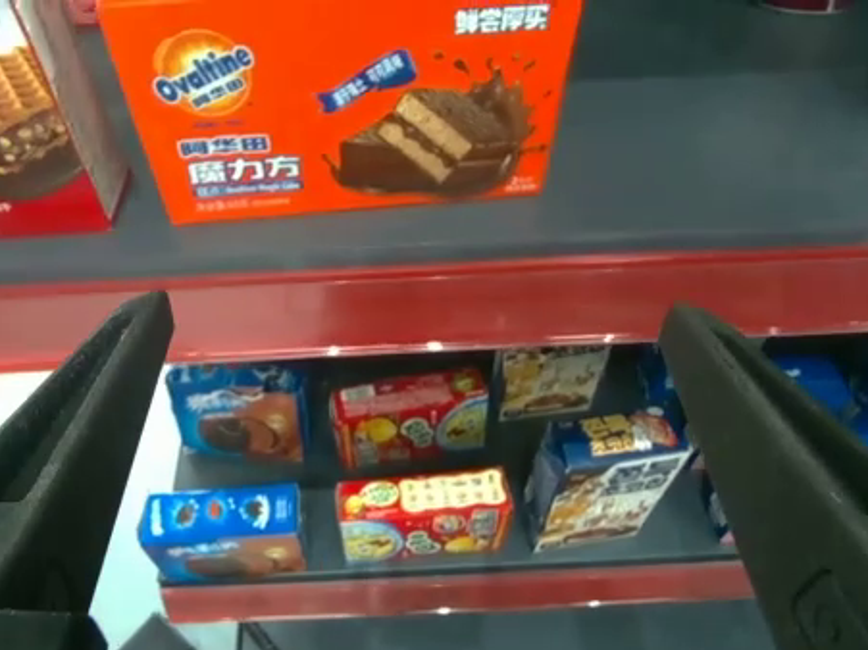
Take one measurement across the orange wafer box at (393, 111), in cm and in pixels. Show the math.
Real size ≈ 17.1 cm
Opposite edges: (131, 111), (557, 111)
Size in the image = 557 − 131 = 426 px
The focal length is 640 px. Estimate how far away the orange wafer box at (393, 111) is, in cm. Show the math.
Depth = focal length × real size ÷ size in the image = 640 × 17.1 ÷ 426 = 25.7 cm
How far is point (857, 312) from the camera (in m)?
0.29
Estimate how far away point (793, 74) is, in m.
0.37
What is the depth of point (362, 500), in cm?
59.5
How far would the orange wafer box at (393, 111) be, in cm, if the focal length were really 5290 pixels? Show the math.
Depth = focal length × real size ÷ size in the image = 5290 × 17.1 ÷ 426 = 212.3 cm
